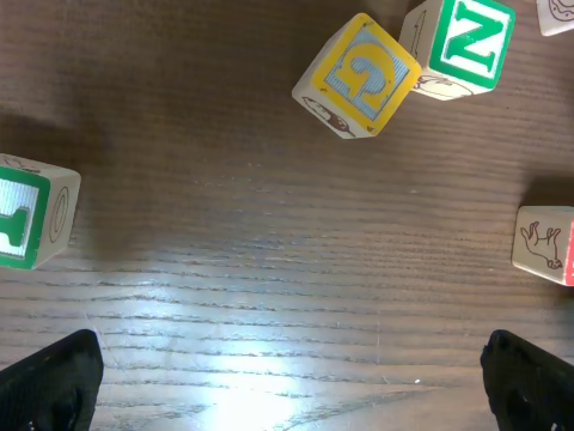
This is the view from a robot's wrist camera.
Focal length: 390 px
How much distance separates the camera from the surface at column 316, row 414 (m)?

0.182 metres from the camera.

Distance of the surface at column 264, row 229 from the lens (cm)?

16.3 centimetres from the camera.

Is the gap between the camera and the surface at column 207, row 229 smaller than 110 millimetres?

No

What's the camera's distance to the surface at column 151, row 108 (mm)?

147 millimetres or so.

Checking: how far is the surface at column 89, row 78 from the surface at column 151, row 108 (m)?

Straight line: 0.024 metres.

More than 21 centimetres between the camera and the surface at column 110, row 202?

No

